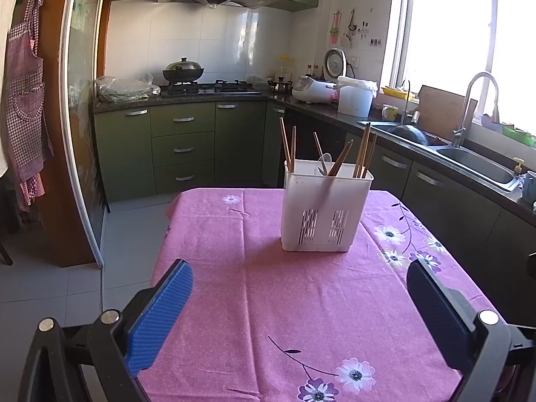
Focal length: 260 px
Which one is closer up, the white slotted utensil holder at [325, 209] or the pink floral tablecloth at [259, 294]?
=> pink floral tablecloth
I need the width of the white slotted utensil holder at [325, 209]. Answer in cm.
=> 13.7
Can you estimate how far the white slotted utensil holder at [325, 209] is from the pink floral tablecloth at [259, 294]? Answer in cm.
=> 17.5
